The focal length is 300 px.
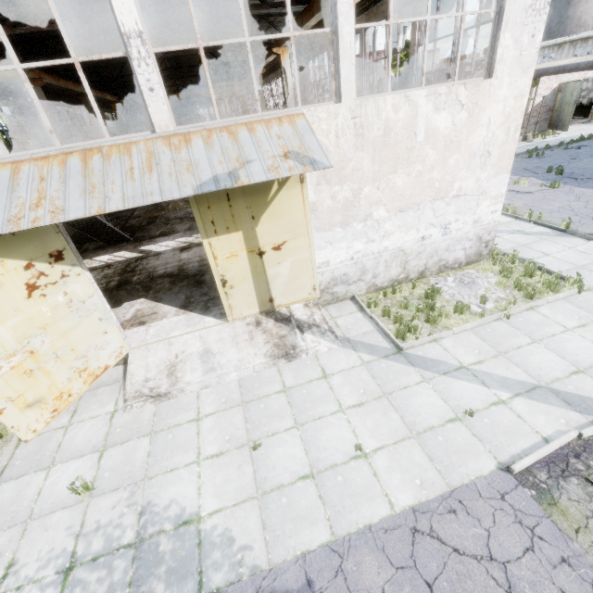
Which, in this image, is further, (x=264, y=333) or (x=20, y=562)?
(x=264, y=333)

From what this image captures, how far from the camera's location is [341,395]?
6.55 metres

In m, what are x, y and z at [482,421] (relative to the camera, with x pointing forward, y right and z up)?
(5.62, 3.52, -2.36)

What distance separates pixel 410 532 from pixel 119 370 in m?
7.82

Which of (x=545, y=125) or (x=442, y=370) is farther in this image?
(x=545, y=125)

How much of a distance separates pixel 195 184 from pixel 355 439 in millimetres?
5619

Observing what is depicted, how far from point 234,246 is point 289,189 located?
6.57ft

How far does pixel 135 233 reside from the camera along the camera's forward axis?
58.2ft

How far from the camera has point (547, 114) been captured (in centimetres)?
2897

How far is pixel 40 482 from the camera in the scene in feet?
19.0

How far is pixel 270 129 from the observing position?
6.23m

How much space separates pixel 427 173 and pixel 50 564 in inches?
443

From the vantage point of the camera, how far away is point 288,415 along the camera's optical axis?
630 cm

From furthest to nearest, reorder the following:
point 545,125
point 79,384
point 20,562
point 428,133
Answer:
point 545,125, point 428,133, point 79,384, point 20,562

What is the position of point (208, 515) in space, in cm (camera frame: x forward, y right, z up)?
(491, -146, -363)

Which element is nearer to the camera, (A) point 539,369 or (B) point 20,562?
(B) point 20,562

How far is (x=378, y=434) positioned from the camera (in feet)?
18.6

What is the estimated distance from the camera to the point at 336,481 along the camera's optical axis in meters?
5.08

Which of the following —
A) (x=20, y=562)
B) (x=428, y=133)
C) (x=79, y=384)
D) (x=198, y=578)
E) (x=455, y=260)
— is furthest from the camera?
(x=455, y=260)

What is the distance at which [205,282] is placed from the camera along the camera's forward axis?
11.2 meters

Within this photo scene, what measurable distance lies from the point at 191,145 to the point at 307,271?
14.1 ft

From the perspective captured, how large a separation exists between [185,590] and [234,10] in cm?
1602

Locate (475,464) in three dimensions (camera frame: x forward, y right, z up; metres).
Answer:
(5.00, 3.02, -2.84)
